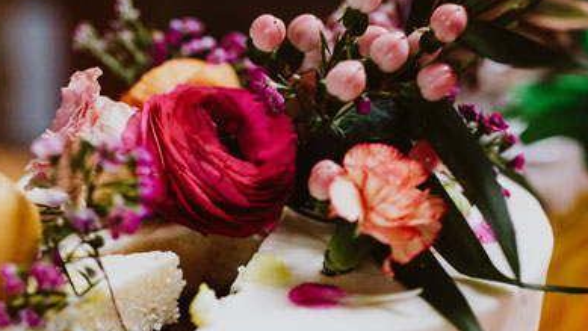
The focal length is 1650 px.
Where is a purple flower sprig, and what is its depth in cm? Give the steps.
Pixel: (74, 225)
Opposite edges: (6, 327), (123, 147)
Span in pixels = sqrt((123 - 6)^2 + (327 - 147)^2) = 215 px
Actual span ≈ 5.4 cm
Distance = focal length * actual span / span in pixels = 1650 * 5.4 / 215 = 41.4 cm
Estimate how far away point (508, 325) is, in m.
0.443
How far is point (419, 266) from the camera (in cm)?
43.6
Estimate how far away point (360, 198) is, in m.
0.421
